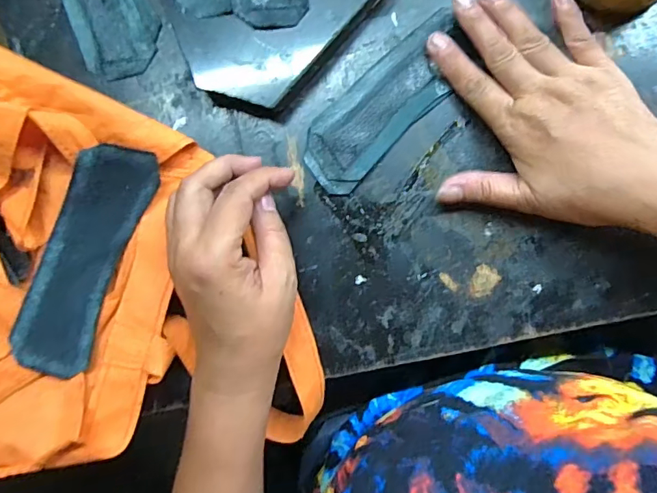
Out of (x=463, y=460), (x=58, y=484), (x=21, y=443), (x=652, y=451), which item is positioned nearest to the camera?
(x=652, y=451)

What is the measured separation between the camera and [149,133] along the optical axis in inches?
12.10

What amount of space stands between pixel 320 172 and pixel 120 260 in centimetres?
15.0

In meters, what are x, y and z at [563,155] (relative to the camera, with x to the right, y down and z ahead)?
(0.138, -0.055, 0.269)

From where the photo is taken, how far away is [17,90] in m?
0.283

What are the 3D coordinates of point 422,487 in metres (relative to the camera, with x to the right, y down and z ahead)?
(0.047, 0.118, 0.244)

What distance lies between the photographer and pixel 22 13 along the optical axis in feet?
1.122

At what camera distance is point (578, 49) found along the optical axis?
28.1cm

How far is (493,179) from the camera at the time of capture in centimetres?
29.7

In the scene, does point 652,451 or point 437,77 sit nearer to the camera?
point 652,451

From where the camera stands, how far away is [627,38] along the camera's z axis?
31.0cm

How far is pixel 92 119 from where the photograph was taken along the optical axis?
298mm

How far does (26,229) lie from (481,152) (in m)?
0.308

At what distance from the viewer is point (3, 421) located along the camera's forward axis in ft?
0.988

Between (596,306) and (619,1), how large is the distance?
7.84 inches

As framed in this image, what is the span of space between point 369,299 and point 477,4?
0.209 m

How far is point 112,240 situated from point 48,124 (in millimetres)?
84

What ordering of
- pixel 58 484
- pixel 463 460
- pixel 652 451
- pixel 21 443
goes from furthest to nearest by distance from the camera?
pixel 58 484 > pixel 21 443 > pixel 463 460 > pixel 652 451

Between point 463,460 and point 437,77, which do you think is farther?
point 437,77

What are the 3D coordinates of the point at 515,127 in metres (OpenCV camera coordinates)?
(0.118, -0.076, 0.288)

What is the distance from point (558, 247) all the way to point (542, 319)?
49mm

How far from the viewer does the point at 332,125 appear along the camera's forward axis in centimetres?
32.1

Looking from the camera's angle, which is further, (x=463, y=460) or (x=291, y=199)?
(x=291, y=199)
